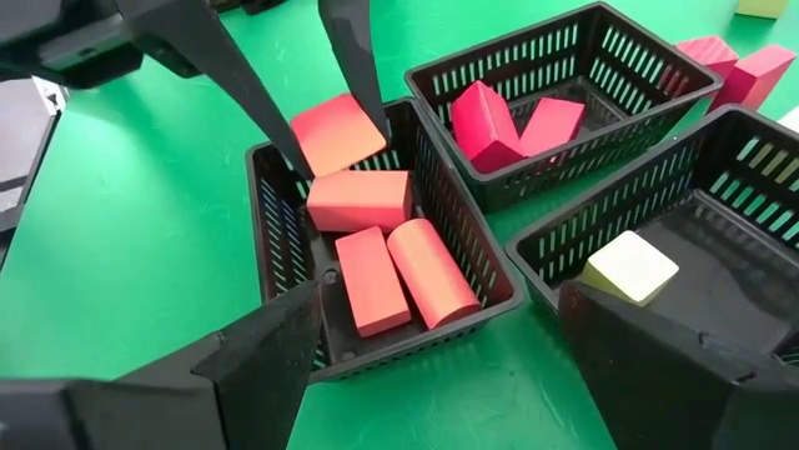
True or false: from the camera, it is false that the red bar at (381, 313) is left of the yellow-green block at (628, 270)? False.
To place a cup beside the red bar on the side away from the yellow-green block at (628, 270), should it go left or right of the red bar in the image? Left.
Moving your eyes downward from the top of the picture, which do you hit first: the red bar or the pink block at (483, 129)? The pink block.
